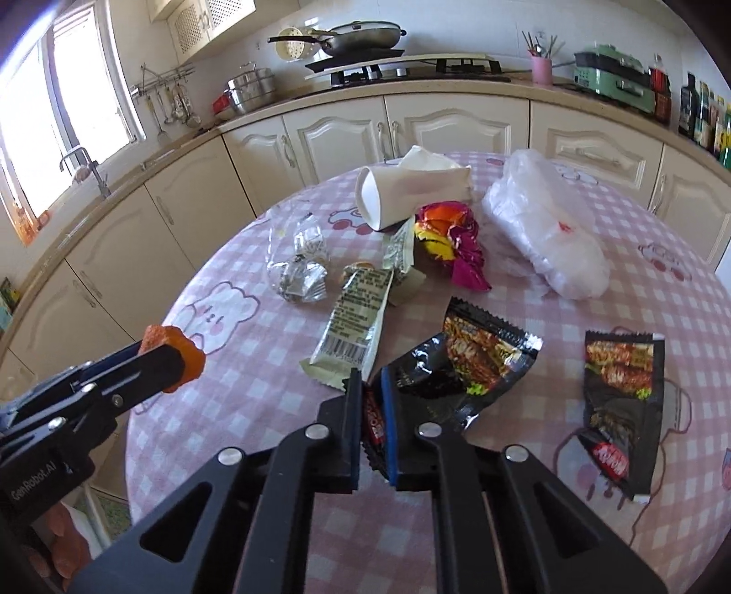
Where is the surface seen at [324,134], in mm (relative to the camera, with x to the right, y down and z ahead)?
(-149, -580, 816)

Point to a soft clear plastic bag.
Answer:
[546,233]

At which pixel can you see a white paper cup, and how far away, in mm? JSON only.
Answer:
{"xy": [402, 199], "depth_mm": 198}

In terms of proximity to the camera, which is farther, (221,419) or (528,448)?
(221,419)

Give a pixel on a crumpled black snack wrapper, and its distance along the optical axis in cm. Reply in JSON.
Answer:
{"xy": [462, 370], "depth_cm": 12.0}

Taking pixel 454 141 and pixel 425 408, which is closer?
pixel 425 408

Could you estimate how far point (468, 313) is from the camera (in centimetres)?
13.2

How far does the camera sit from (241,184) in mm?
1185

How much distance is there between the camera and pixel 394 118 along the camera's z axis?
26.87 inches

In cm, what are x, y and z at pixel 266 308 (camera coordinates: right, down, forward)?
(-7.2, 0.2, 19.2)

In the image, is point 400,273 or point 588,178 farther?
point 588,178

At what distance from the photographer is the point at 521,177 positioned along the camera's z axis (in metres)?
0.14

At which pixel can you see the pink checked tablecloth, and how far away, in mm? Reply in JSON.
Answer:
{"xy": [256, 366], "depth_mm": 160}

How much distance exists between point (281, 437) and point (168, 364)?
0.216 ft

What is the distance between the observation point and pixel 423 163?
21.9 centimetres

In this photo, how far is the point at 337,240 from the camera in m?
0.23

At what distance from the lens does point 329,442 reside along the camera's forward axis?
0.244ft

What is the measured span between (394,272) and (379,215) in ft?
0.22

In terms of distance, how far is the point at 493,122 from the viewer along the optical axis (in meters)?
0.56

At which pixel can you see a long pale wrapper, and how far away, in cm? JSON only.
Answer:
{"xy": [357, 327], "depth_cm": 15.5}

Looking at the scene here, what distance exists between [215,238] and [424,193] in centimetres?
123.6

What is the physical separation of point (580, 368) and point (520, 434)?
53 millimetres
